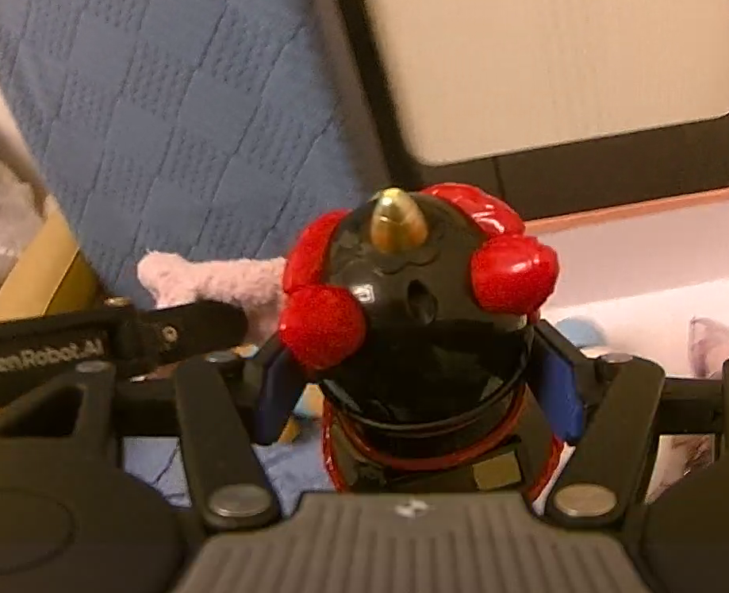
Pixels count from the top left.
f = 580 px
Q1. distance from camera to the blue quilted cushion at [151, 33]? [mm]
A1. It's 432 mm away.

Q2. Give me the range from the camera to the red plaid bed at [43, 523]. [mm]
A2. I can't answer that: there isn't a red plaid bed in the photo.

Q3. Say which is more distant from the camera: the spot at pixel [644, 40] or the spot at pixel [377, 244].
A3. That's the spot at pixel [644, 40].

